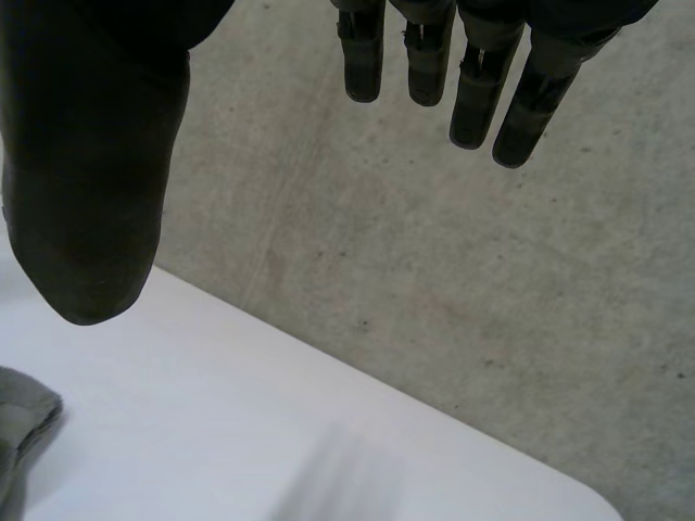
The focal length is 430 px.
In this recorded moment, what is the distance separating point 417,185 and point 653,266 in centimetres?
34.1

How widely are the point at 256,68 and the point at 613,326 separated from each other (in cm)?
67.0

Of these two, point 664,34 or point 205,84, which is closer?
point 664,34

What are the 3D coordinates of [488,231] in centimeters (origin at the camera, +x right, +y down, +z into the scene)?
(21.3, -3.7, 63.1)

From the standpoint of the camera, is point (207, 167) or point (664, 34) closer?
point (664, 34)

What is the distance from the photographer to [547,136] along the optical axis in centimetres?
59.2

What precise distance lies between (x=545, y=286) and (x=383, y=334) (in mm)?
255

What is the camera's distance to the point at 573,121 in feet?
1.912

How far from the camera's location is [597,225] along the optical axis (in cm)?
58.9

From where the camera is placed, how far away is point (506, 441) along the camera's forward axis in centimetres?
65.8

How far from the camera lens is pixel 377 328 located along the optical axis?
697mm

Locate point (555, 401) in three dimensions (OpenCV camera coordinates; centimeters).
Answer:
(31.6, 21.5, 63.4)

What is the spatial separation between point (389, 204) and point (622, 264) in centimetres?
33.8

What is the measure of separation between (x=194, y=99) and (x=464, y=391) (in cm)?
66.2

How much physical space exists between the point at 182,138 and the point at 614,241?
0.704m

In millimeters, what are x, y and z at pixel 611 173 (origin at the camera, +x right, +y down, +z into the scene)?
(365, -114, 577)

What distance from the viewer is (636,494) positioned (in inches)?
24.33

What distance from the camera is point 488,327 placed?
0.648 m

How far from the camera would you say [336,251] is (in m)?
0.700

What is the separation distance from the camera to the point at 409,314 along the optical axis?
0.679 meters
